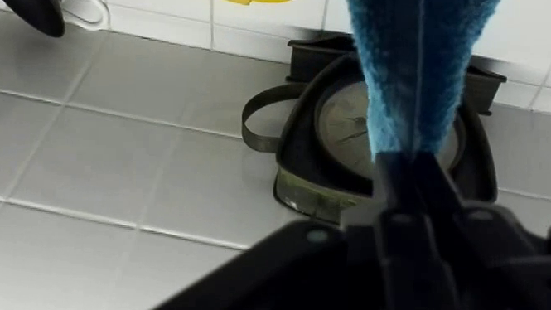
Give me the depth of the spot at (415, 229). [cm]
I'd say 12.4 cm.
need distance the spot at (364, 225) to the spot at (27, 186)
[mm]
It comes to 439 mm.
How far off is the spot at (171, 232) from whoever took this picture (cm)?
49.6 cm.
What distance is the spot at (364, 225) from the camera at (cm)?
13.4 cm from the camera.
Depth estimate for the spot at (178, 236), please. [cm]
Somewhere near 49.4 cm.
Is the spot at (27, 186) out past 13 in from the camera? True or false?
true
